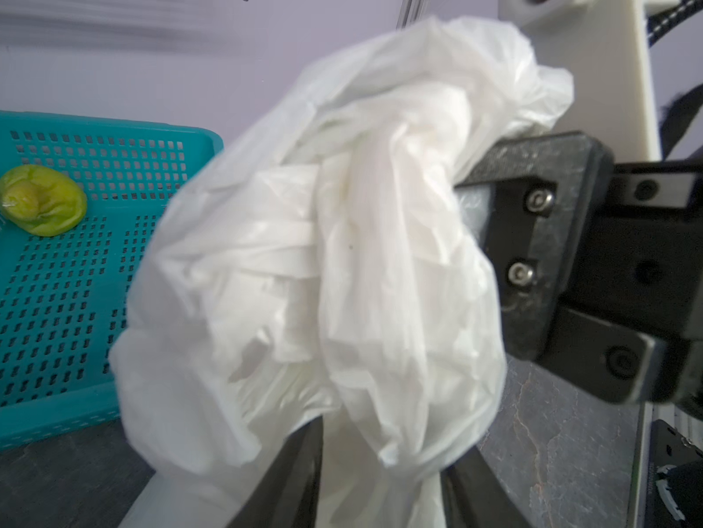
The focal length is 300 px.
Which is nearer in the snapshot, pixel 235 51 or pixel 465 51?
pixel 465 51

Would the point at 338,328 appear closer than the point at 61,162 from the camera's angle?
Yes

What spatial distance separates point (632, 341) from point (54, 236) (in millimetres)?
531

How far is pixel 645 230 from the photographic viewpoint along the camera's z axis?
0.245 feet

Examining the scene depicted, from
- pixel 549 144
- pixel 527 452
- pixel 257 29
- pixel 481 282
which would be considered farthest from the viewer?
pixel 257 29

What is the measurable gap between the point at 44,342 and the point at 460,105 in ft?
1.348

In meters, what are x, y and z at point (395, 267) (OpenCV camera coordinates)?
(0.008, 0.001, 0.052)

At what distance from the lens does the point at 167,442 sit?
79mm

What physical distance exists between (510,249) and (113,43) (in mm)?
521

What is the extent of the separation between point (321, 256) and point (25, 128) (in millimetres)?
496

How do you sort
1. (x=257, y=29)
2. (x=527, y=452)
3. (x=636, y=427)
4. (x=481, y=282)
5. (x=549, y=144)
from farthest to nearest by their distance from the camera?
(x=257, y=29) → (x=636, y=427) → (x=527, y=452) → (x=549, y=144) → (x=481, y=282)

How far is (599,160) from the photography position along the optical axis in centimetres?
7.9

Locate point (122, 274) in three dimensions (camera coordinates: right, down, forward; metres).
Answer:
(-0.268, 0.011, 0.370)

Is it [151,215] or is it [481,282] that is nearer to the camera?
[481,282]

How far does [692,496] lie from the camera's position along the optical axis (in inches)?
11.60

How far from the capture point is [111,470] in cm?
25.4

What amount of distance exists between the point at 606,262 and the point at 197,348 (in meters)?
0.109

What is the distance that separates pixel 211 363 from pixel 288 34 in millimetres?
597

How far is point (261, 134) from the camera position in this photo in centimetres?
5.7

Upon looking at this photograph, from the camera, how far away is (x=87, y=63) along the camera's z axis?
0.385 metres

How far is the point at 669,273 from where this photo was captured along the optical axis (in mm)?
69

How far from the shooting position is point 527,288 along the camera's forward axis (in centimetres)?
8.5

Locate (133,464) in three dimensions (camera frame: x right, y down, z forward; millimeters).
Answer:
(-177, 153, 258)
